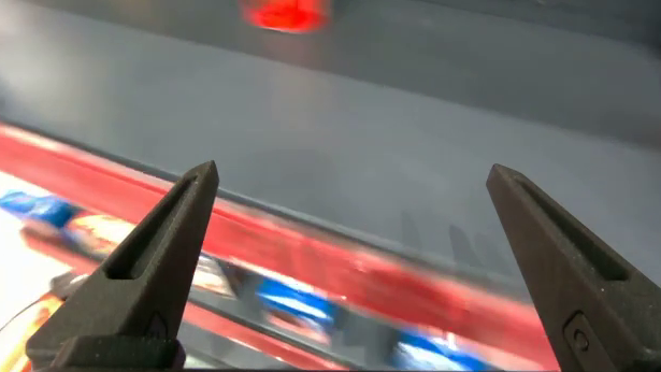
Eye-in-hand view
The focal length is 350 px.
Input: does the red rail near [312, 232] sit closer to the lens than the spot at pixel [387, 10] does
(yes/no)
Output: Yes.
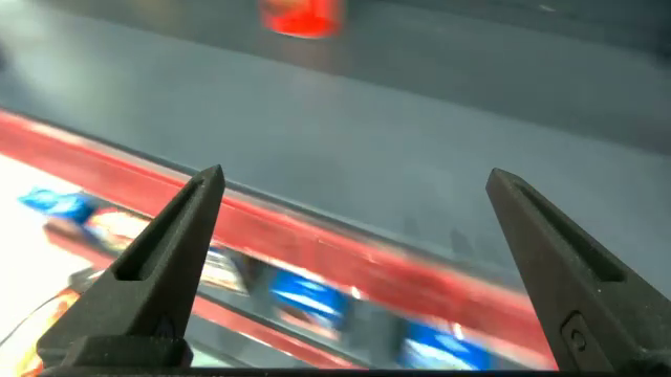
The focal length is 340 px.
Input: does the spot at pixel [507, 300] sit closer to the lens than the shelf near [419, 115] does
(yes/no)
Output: Yes.
